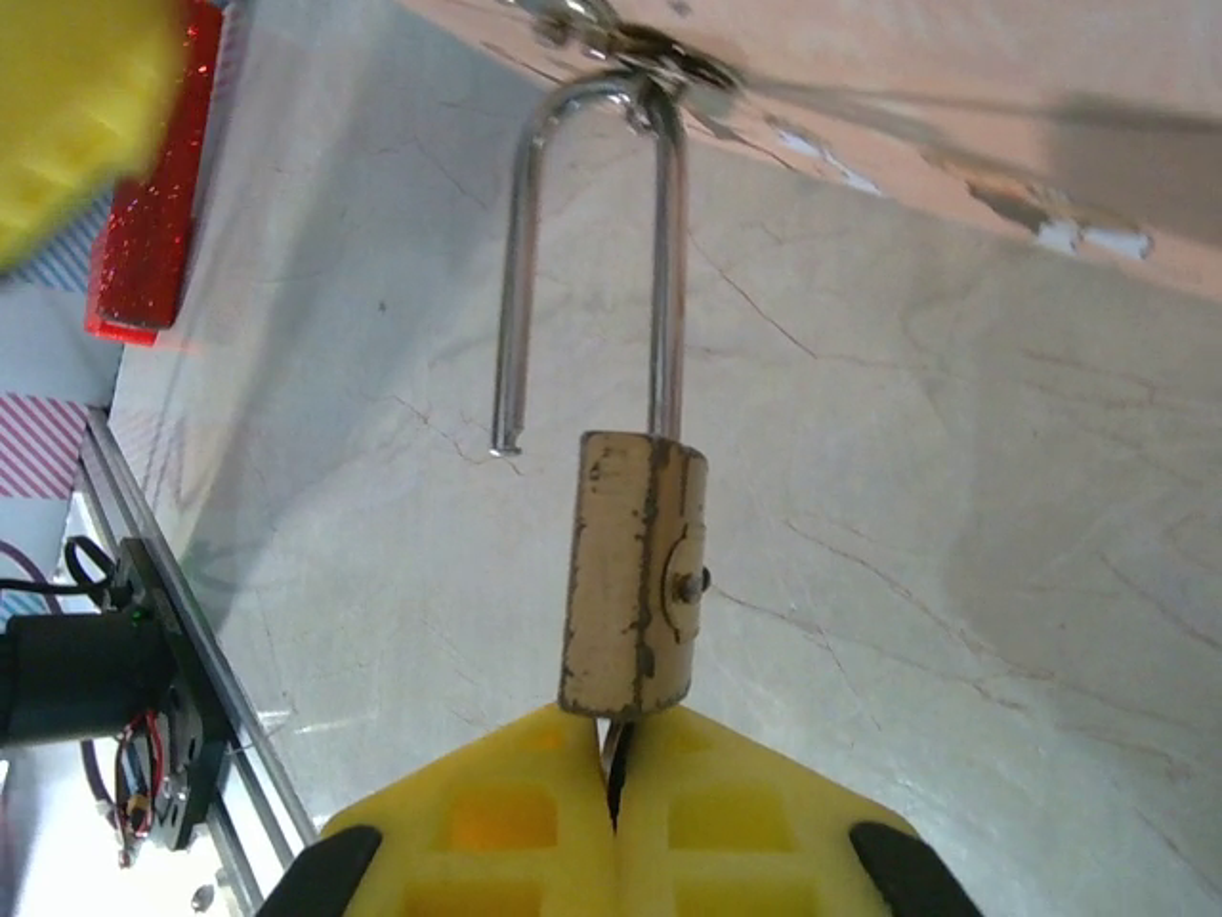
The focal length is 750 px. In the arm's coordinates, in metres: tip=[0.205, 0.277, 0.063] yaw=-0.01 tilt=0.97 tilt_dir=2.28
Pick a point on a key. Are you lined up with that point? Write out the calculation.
Key: pixel (611, 742)
Where the gripper would land if it went straight down: (828, 705)
Offset right in the image ≈ 0.010 m (measured parallel to the ground, though from here the point appears left of the landing spot)
Offset up in the image ≈ 0.002 m
Image right, in the arm's axes = (cos(yaw), sin(yaw)) = (cos(-0.01), sin(-0.01)) = (1.000, -0.010)
Image up, in the arm's axes = (-sin(yaw), cos(yaw)) = (0.010, 1.000)
Move = offset right * image right + offset up * image up = 0.010 * (1.000, -0.010) + 0.002 * (0.010, 1.000) = (0.010, 0.002) m
Target = tip + move = (0.205, 0.277) + (0.010, 0.002) = (0.215, 0.279) m
Distance to move = sqrt(0.010^2 + 0.002^2) = 0.010 m
Lined up (within 0.02 m)? 0.010 < 0.02, so yes
